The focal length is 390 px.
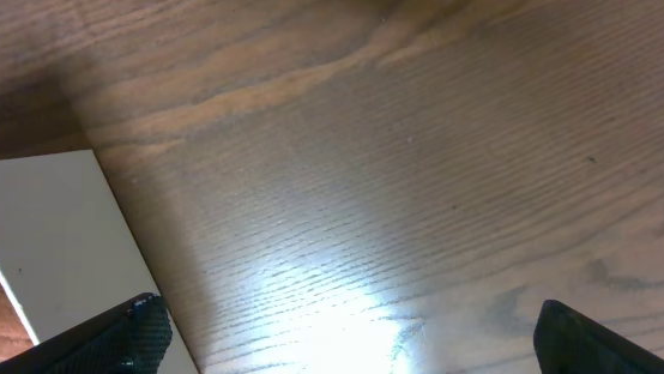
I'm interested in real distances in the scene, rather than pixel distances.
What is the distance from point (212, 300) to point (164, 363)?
0.160 ft

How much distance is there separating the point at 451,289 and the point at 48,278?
0.789 ft

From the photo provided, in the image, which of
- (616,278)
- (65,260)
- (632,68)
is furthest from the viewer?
(616,278)

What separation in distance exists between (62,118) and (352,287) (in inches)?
8.98

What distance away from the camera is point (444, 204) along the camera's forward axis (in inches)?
10.47

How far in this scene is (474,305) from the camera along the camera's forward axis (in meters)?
0.28

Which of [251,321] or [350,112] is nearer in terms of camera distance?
[350,112]

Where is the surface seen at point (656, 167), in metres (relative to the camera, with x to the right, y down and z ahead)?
(0.223, -0.014, 0.257)

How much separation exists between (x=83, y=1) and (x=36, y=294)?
0.598ft

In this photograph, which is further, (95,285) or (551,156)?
(551,156)

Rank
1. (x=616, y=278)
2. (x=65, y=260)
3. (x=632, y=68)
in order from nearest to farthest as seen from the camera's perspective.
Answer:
(x=65, y=260)
(x=632, y=68)
(x=616, y=278)

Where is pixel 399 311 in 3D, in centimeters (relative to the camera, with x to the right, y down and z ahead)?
(4.9, 9.0, 28.0)

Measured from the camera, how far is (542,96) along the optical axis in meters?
0.25

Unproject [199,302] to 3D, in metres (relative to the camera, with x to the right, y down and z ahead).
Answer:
(-0.095, 0.083, 0.283)

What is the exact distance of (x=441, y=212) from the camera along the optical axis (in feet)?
0.88

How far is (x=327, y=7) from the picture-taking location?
248mm

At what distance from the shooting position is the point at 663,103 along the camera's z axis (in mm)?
250

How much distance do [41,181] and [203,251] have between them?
0.339 feet

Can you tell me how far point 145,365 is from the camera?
0.09 m

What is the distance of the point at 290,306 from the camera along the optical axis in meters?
0.28

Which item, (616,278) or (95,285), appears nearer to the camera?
(95,285)

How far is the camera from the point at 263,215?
0.27m

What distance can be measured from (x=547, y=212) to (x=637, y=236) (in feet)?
0.22
